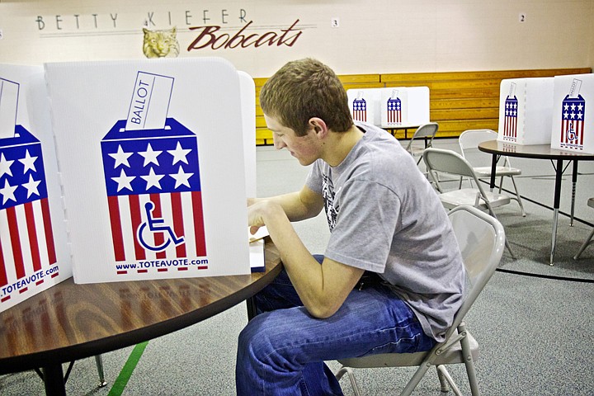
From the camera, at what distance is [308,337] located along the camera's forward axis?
3.62 ft

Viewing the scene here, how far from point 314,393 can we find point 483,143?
3.09 meters

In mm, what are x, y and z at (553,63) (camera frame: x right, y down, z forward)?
(5319, -2801, 10141)

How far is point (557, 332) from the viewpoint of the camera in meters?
2.23

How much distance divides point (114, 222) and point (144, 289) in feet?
0.50

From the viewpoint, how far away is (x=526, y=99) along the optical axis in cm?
358

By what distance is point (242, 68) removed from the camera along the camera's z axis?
32.7ft

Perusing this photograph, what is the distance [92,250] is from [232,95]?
1.42ft

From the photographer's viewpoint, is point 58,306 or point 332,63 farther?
point 332,63

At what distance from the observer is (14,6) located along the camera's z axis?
9.50 m

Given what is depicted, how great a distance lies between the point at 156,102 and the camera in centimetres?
93

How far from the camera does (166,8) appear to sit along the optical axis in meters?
9.59

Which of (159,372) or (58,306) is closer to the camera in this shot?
(58,306)

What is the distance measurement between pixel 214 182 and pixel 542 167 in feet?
22.8

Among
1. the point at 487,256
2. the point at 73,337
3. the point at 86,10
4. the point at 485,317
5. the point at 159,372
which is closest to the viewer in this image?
the point at 73,337

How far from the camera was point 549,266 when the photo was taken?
10.1ft

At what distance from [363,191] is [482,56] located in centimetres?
1015

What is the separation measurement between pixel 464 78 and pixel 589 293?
8227 millimetres

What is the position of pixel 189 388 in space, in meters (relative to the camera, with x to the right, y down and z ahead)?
(-0.42, 0.74, 1.88)

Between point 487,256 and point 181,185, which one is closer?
point 181,185

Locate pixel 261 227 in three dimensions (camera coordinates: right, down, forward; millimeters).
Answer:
(-99, 80, 1341)

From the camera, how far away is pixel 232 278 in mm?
1031

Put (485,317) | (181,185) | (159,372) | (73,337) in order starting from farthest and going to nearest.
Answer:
1. (485,317)
2. (159,372)
3. (181,185)
4. (73,337)
